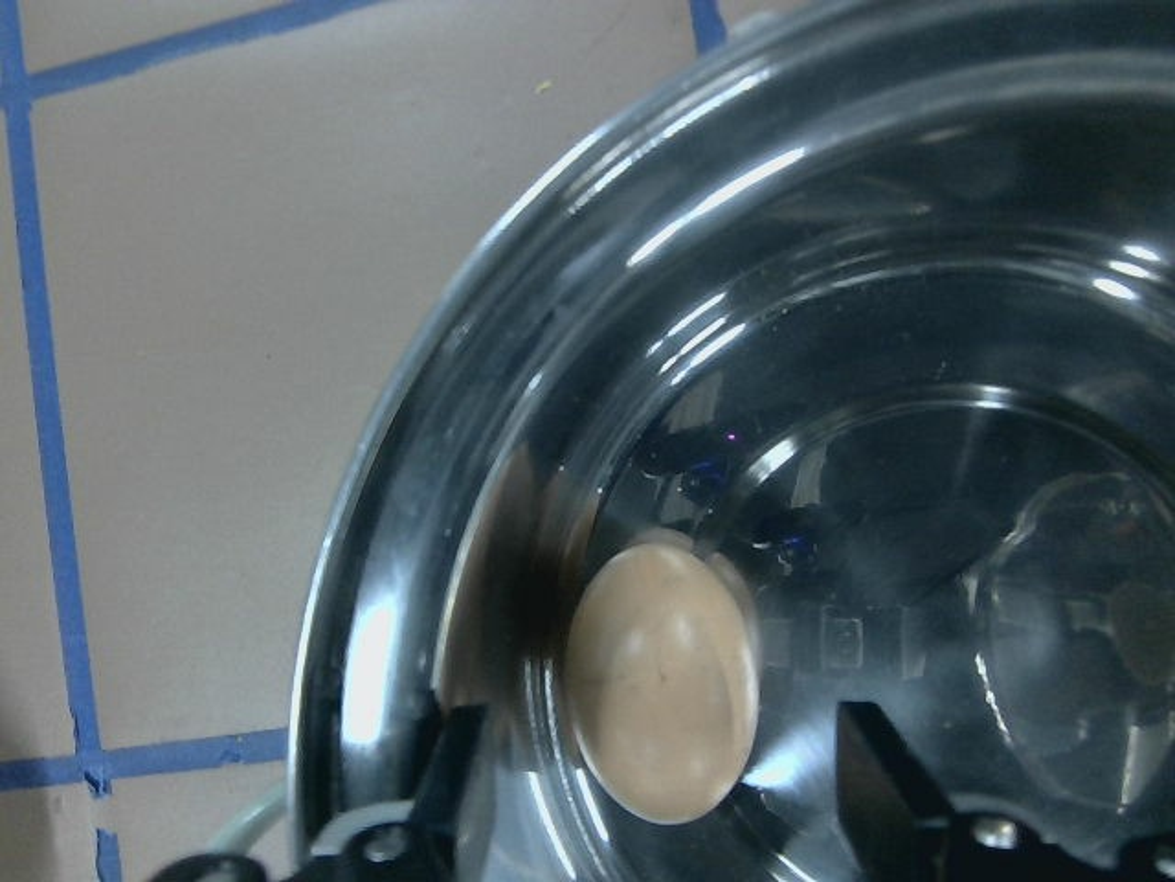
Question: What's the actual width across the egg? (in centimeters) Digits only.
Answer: 4.5

